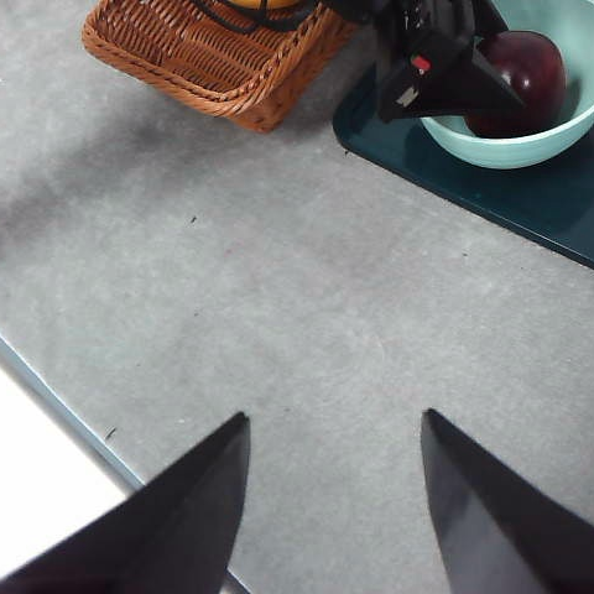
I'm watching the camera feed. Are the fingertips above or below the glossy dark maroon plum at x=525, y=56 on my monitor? Below.
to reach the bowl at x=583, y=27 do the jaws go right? Yes.
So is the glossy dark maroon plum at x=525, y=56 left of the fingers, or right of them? Right.
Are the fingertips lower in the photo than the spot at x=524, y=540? No.
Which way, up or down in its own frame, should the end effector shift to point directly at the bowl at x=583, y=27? Up.
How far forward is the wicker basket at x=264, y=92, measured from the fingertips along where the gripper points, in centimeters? Roughly 27.9 centimeters.
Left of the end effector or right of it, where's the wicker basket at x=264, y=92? Left.
